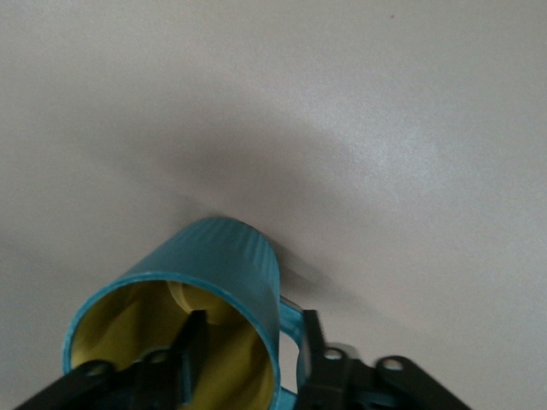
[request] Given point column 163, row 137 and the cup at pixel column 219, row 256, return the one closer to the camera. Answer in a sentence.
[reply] Of the two, point column 163, row 137 and the cup at pixel column 219, row 256, the one nearest the camera is the cup at pixel column 219, row 256.
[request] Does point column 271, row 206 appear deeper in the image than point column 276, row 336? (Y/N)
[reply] Y
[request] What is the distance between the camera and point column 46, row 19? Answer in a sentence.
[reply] The distance between the lens and point column 46, row 19 is 7.3 inches.
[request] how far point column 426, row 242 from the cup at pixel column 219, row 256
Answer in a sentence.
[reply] As the crow flies, point column 426, row 242 to the cup at pixel column 219, row 256 is 5.1 inches.
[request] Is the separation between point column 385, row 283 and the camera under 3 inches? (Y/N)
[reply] N
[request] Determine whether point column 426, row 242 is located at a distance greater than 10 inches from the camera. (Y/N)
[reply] N
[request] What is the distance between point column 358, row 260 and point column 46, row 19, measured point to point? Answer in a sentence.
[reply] Point column 358, row 260 and point column 46, row 19 sit about 9.0 inches from each other.
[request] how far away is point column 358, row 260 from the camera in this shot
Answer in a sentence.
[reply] The distance between the lens and point column 358, row 260 is 8.1 inches.
